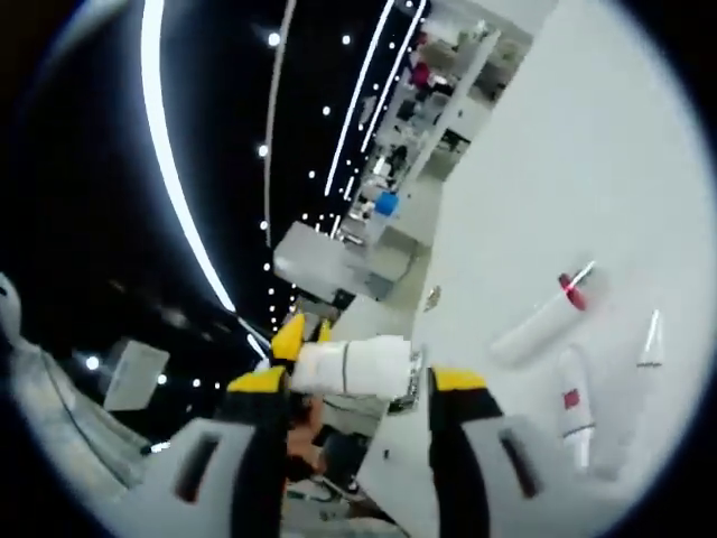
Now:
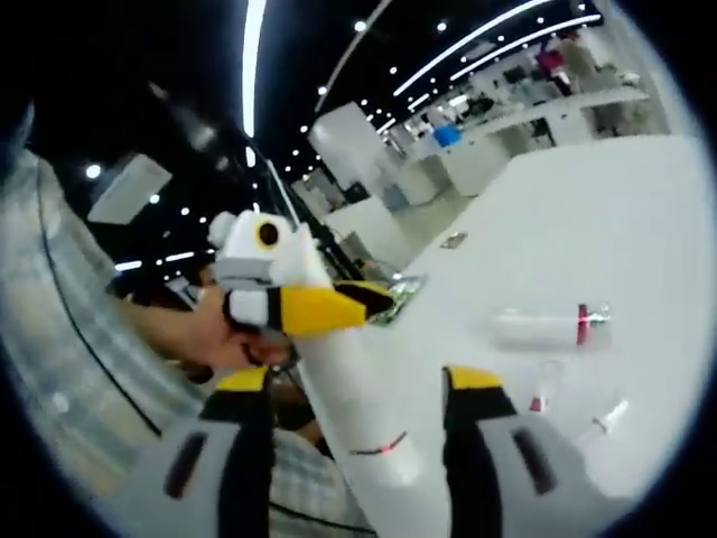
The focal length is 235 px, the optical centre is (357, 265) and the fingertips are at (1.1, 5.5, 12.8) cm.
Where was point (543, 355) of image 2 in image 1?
[557, 347]
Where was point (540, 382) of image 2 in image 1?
[567, 374]
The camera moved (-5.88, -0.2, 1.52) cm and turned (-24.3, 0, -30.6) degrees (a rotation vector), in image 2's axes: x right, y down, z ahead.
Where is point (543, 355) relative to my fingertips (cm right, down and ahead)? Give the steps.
Same point in image 1: (557, 347)
Lens distortion: too large to triangulate
Estimated depth ≈ 19.0 cm
Right of the camera ≈ 21.3 cm
Down from the camera ≈ 10.3 cm
From the fingertips = (right, down, depth) − fingertips = (21.3, 10.3, 19.0) − (1.1, 5.5, 12.8) = (20.2, 4.8, 6.2) cm
Between the fingers? no
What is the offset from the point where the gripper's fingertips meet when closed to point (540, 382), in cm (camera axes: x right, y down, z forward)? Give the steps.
Same point in image 1: (567, 374)
Lens distortion: too large to triangulate
Estimated depth ≈ 15.5 cm
Right of the camera ≈ 17.9 cm
Down from the camera ≈ 11.5 cm
From the fingertips = (right, down, depth) − fingertips = (17.9, 11.5, 15.5) − (1.1, 5.5, 12.8) = (16.8, 6.0, 2.7) cm
Between the fingers? no
